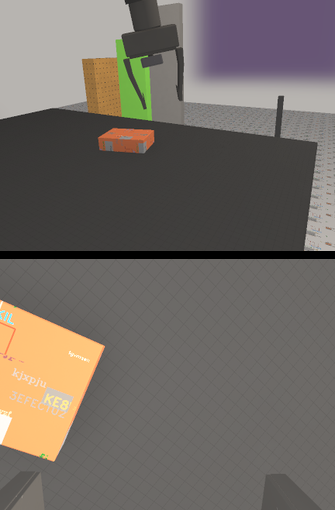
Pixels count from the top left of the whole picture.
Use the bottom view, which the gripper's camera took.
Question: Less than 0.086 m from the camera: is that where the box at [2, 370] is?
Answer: no

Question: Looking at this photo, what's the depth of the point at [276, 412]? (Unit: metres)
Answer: ~0.238 m

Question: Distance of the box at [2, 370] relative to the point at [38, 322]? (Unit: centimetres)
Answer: ~3.7 cm

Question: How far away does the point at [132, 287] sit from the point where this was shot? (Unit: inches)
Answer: ~7.7 in

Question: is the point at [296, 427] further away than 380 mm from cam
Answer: no

